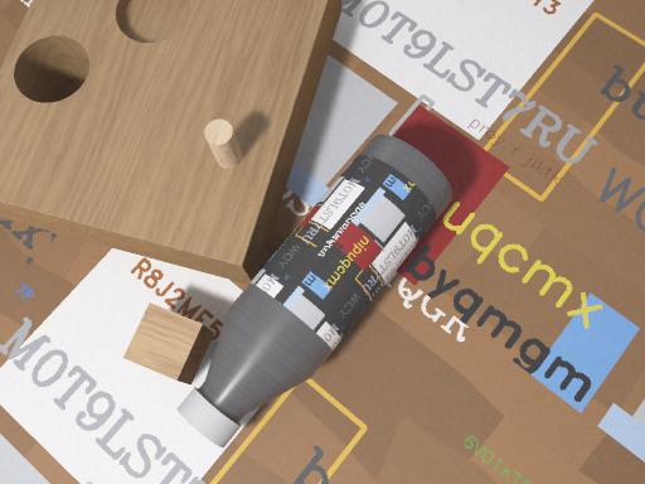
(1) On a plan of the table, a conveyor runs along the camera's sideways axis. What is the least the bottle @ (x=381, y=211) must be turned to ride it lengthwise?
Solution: 51 deg
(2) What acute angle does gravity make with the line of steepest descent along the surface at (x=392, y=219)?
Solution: 61 deg
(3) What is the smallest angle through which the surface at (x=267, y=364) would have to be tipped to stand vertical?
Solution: 57 deg
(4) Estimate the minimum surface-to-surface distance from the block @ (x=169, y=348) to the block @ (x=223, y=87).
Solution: 28 millimeters
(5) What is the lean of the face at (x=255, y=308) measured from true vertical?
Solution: 63 deg
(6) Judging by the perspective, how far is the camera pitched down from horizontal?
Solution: 73 deg
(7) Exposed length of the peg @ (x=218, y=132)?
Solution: 28 millimeters
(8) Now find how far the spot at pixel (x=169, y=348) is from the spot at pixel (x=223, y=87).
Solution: 142 millimeters
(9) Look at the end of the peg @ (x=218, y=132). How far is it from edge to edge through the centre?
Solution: 14 millimeters
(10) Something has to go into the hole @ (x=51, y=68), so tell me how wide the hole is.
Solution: 42 millimeters
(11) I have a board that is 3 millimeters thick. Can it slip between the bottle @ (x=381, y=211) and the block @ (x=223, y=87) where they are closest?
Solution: Yes
